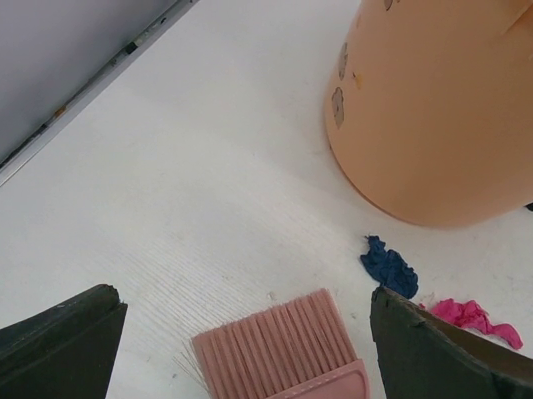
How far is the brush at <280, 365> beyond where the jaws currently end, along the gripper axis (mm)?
62 mm
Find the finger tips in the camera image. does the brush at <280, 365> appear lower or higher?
lower
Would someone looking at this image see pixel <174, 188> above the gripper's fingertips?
yep
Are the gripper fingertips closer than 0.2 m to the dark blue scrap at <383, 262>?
nope
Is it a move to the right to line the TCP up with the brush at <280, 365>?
yep
